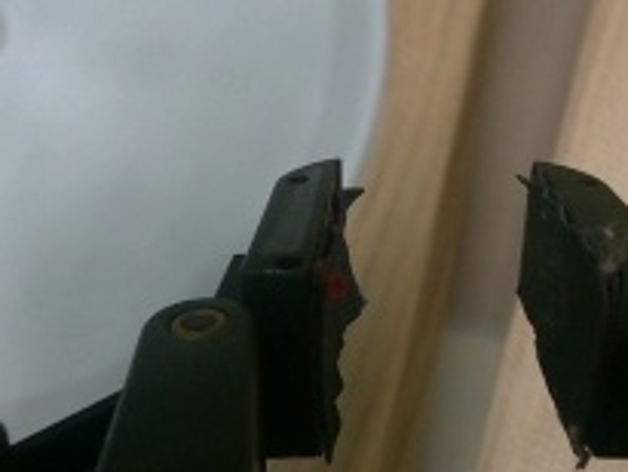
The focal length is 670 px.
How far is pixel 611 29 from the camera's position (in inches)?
6.28

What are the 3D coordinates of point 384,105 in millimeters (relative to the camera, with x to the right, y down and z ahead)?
(18, -33, 166)

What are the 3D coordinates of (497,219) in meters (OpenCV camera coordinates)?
(0.044, -0.004, 0.155)

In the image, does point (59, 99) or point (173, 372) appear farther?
point (59, 99)

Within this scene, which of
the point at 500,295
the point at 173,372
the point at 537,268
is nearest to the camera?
the point at 173,372

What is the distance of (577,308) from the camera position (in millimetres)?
80

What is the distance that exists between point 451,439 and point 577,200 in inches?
3.29

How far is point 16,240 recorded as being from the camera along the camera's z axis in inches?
6.63

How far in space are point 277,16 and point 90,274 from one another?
0.255 ft

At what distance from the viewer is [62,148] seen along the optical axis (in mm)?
169

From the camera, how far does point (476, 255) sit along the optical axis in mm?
154

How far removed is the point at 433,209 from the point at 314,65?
46 mm

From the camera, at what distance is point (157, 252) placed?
163 mm

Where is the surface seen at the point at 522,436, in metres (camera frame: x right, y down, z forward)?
(0.049, 0.047, 0.156)

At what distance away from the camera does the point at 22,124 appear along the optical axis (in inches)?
6.73

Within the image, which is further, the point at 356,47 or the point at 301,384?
the point at 356,47

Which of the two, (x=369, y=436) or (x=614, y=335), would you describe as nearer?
(x=614, y=335)

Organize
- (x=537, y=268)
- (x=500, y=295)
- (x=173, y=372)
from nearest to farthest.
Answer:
(x=173, y=372)
(x=537, y=268)
(x=500, y=295)

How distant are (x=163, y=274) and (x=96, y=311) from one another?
0.060 feet

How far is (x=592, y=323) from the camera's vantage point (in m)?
0.07

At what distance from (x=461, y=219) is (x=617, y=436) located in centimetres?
8.8

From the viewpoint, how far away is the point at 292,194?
9.6 centimetres

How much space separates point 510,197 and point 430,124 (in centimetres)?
2.7
